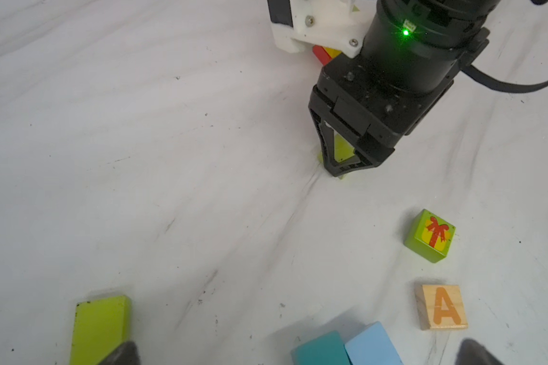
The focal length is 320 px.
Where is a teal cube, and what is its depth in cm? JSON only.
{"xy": [321, 359], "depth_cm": 19.9}
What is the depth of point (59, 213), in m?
0.250
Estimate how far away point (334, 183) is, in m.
0.293
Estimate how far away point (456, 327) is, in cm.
23.5
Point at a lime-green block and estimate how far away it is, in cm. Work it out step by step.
Pixel: (430, 235)
Endpoints: (412, 226), (449, 247)
Span in the image = sqrt((449 - 412)^2 + (247 - 226)^2) = 43 px
Physical span ≈ 3.3 cm
Distance = focal length * physical span / span in the image = 320 * 3.3 / 43 = 24.6 cm
